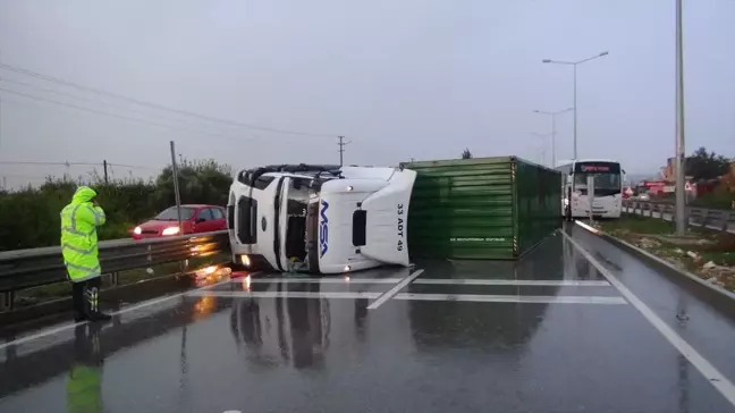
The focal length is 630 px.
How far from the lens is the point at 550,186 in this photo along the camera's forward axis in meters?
24.5

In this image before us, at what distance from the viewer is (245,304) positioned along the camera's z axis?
374 inches

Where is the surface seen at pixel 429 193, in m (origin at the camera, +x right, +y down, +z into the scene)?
(1.56, -0.33, 15.88)

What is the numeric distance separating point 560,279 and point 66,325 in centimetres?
825

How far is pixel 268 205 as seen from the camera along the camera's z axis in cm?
1242

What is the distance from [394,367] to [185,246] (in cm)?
801

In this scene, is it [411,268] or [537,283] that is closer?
[537,283]

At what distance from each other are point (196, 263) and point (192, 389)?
1019 cm

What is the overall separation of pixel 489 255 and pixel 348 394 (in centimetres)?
1045

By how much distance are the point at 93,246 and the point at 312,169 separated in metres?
6.60

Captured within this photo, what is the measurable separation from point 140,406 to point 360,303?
4745 millimetres

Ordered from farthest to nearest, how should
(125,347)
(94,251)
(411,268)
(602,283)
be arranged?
(411,268) → (602,283) → (94,251) → (125,347)

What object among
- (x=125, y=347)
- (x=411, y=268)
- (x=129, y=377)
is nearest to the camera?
(x=129, y=377)

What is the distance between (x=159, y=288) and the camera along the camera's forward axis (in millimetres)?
11227

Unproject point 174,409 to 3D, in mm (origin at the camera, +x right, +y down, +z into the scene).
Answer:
(-1506, 1577, 4914)

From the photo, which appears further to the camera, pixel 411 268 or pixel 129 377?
pixel 411 268

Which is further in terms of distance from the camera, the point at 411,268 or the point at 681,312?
the point at 411,268

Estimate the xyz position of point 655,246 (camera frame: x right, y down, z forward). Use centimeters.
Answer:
(789, 110, 1731)

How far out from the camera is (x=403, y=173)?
14.4 metres

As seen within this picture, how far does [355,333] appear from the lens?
24.4 ft

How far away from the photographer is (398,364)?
238 inches

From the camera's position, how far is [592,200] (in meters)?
30.4

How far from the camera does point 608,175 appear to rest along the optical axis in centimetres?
3403
